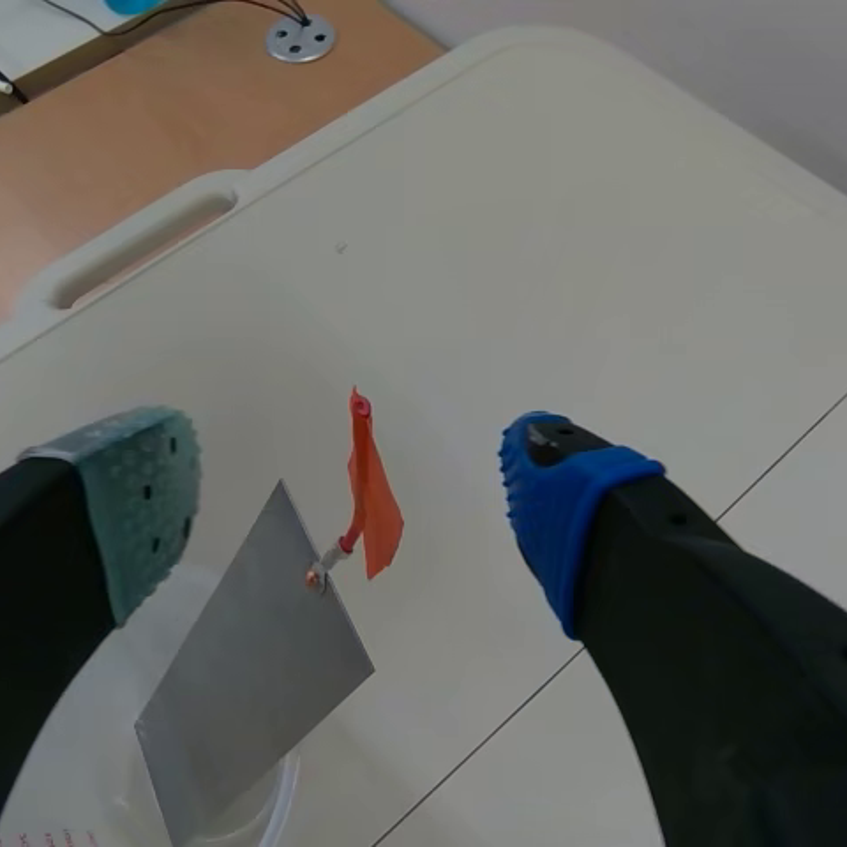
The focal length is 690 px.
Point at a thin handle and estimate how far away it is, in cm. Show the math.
Location: (205, 198)
Endpoints: (17, 311), (246, 174)
Apparent size = √((246 − 17)² + (311 − 174)²) = 267 px
Physical size ≈ 12.9 cm
Distance = focal length × physical size / apparent size = 690 × 12.9 / 267 = 33.3 cm
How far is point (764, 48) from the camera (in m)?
0.462
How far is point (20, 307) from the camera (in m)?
0.324
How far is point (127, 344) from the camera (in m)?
0.308
